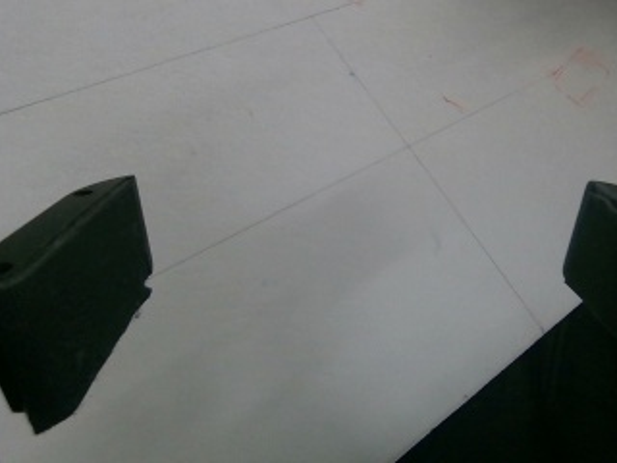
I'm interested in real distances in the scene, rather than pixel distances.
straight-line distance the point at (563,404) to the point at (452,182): 110 mm
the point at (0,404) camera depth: 141 mm
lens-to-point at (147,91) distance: 196 mm
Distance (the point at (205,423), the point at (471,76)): 219 mm
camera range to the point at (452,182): 205 mm
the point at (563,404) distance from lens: 170 mm
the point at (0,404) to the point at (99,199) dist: 110 mm
